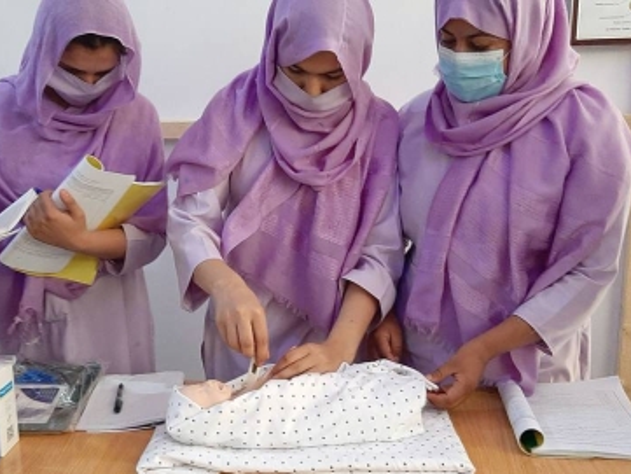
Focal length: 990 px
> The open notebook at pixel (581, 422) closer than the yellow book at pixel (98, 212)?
Yes.
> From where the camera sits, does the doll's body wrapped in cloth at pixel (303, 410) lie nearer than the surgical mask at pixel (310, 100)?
Yes.
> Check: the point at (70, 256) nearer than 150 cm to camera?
No.
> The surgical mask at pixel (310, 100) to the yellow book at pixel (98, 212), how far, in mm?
467 mm.
